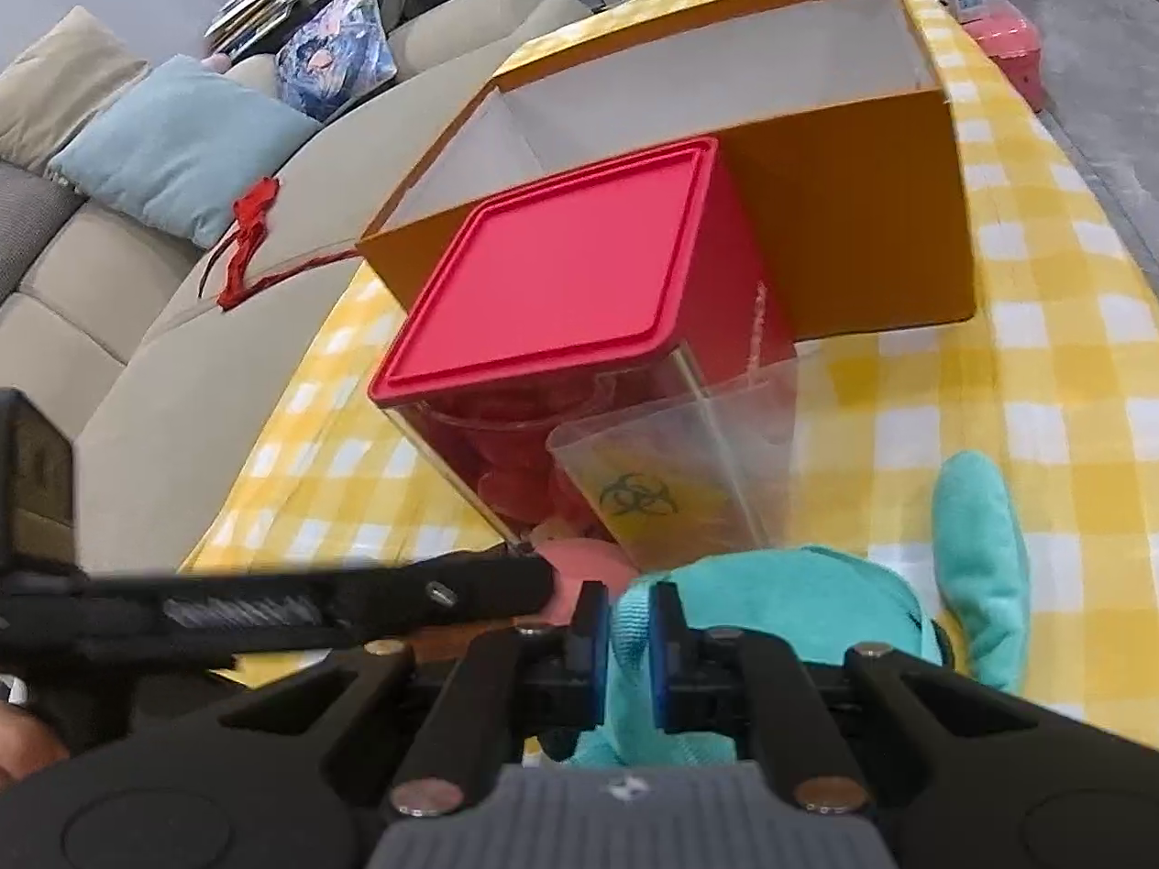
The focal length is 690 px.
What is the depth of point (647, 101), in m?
0.454
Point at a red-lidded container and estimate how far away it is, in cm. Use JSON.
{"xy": [613, 283], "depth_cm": 21.4}
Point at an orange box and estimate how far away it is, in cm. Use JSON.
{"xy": [802, 60], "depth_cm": 40.2}
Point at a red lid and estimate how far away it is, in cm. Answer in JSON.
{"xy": [568, 271], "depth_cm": 23.0}
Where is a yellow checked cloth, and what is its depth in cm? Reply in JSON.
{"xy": [1153, 635], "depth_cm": 17.5}
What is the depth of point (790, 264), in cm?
29.0
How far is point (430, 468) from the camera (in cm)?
38.0
